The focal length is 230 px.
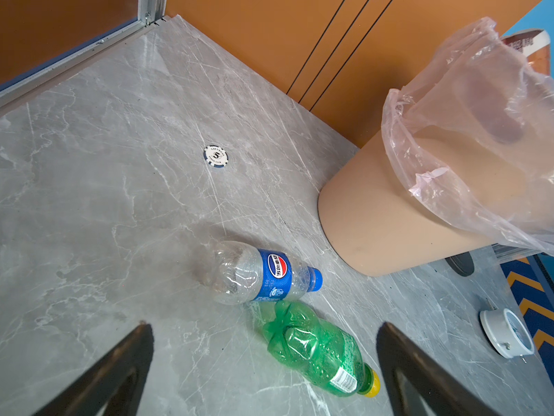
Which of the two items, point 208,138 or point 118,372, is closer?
point 118,372

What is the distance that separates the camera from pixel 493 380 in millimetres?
468

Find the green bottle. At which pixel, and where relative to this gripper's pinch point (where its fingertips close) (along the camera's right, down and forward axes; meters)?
(316,353), offset (0.043, 0.084, 0.140)

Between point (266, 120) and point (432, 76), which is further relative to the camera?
point (266, 120)

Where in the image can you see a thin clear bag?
[481,144]

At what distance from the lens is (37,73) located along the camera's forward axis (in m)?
0.322

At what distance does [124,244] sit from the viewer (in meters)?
0.243

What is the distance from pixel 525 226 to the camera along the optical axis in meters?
0.215

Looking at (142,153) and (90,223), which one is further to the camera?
(142,153)

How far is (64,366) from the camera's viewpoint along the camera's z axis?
0.182 metres

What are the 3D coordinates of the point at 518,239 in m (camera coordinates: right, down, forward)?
(0.219, 0.026, 0.224)

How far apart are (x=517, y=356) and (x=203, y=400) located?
63.9 cm

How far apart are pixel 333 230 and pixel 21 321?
1.224 ft

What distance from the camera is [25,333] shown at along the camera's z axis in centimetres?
17.8

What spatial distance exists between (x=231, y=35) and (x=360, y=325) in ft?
1.962

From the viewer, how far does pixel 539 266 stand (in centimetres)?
74.4

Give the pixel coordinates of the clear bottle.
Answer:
[258, 274]

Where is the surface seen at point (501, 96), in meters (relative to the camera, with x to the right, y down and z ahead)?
(0.189, -0.088, 0.205)

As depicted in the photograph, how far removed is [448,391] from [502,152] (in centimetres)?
22.1

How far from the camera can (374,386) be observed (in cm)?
28.4
